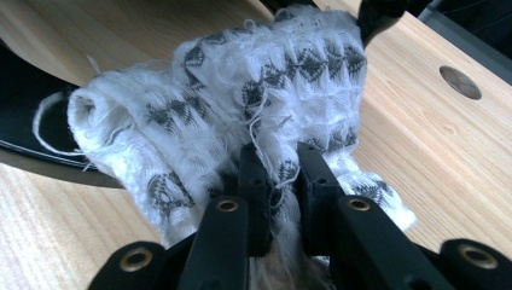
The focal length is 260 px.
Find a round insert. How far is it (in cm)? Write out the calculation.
Location: (459, 82)
Endpoints: (441, 68), (480, 97)
Size in pixels = sqrt((480 - 441)^2 + (97 - 68)^2) = 49 px
Actual size ≈ 4.7 cm
Distance = focal length * actual size / size in pixels = 260 * 4.7 / 49 = 24.9 cm
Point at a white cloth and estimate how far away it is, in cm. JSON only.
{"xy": [242, 103], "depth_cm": 9.5}
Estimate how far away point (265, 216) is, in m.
0.075
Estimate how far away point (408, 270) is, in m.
0.048
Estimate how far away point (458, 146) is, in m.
0.202
